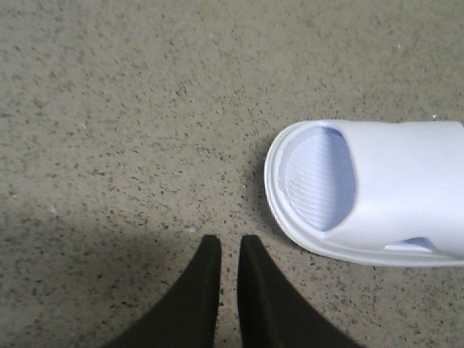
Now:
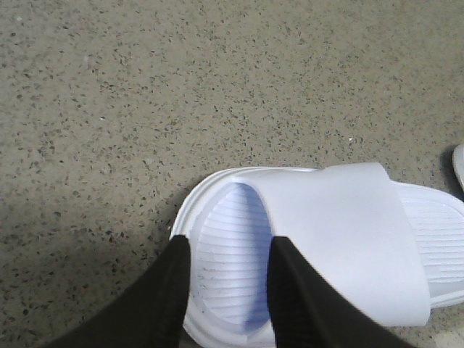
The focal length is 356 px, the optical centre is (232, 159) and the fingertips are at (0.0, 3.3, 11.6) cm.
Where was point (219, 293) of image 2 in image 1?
[302, 201]
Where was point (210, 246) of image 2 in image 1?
[297, 168]
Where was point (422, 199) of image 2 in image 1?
out of view
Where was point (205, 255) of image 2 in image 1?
[293, 173]
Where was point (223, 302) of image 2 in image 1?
[306, 209]
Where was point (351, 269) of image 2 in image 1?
[422, 192]
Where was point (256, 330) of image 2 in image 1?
[331, 229]
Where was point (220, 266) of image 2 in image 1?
[304, 184]
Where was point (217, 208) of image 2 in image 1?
[305, 143]
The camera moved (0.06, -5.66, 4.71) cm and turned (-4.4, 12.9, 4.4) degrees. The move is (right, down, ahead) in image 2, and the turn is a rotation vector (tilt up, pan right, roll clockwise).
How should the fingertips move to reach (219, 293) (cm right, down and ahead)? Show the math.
In image 1: (302, 201)
Lens distortion: small
Corrected for the turn = (302, 201) rotated by (4.4, -12.9, -4.4) degrees = (223, 171)
Shift in y = 171 - 293 = -122 px
Pixels from centre = 171 - 159 = 12 px
Depth = (focal length · move down - pixels from centre · move ahead) / shift = (356 · (-5.66) - 12 · 4.71) / (-122) = (-2014.96 - 56.52) / (-122) = -2071.48 / (-122) = 17.0 cm
Right of the camera = (x - centre x) · depth / focal length = (219 - 232) · 17.0 / 356 = -0.6 cm
Down from the camera = (y - centre y) · depth / focal length = (293 - 159) · 17.0 / 356 = 6.4 cm
From the fingertips = (right, down, depth) - fingertips = (-0.6, 6.4, 17.0) - (0.0, 3.3, 11.6) = (-0.6, 3.1, 5.4) cm
Between the fingers? no
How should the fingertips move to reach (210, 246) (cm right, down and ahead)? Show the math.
In image 1: (297, 168)
Lens distortion: small
Corrected for the turn = (297, 168) rotated by (4.4, -12.9, -4.4) degrees = (216, 139)
Shift in y = 139 - 246 = -107 px
Pixels from centre = 139 - 159 = -20 px
Depth = (focal length · move down - pixels from centre · move ahead) / shift = (356 · (-5.66) - (-20) · 4.71) / (-107) = (-2014.96 - (-94.2)) / (-107) = -1920.76 / (-107) = 18.0 cm
Right of the camera = (x - centre x) · depth / focal length = (210 - 232) · 18.0 / 356 = -1.1 cm
Down from the camera = (y - centre y) · depth / focal length = (246 - 159) · 18.0 / 356 = 4.4 cm
From the fingertips = (right, down, depth) - fingertips = (-1.1, 4.4, 18.0) - (0.0, 3.3, 11.6) = (-1.1, 1.1, 6.4) cm
Between the fingers? no
